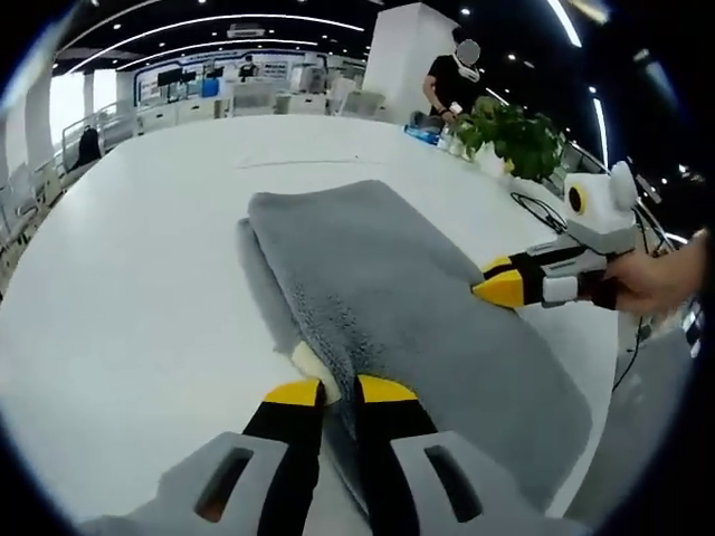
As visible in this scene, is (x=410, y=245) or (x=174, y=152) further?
(x=174, y=152)

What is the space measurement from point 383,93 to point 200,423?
3639mm

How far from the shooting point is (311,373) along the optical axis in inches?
4.46

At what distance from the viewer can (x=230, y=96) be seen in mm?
1708

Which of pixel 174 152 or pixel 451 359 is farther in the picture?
pixel 174 152

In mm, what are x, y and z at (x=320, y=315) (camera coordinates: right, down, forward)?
(-17, 25, 133)

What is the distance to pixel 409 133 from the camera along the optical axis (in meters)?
0.827

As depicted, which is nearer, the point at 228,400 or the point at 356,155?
the point at 228,400

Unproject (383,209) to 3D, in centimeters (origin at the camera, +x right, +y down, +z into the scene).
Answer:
(3.5, -6.4, 23.3)

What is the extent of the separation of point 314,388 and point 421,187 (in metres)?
0.367

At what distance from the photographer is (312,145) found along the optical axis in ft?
1.442

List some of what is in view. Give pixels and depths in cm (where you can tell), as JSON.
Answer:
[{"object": "small pale label", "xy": [307, 360], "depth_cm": 11.8}, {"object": "potted plant", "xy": [507, 134], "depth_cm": 48.9}, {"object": "cable", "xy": [537, 211]}, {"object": "person", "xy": [446, 78]}, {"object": "white table", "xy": [134, 257]}, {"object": "grey towel", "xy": [380, 290], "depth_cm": 15.4}]

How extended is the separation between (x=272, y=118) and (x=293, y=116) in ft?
0.353

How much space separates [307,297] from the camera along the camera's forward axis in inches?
5.49

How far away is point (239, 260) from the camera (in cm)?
17.8

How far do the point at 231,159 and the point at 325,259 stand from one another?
0.314m

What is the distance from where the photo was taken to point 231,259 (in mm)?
177

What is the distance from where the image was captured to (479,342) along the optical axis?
138mm
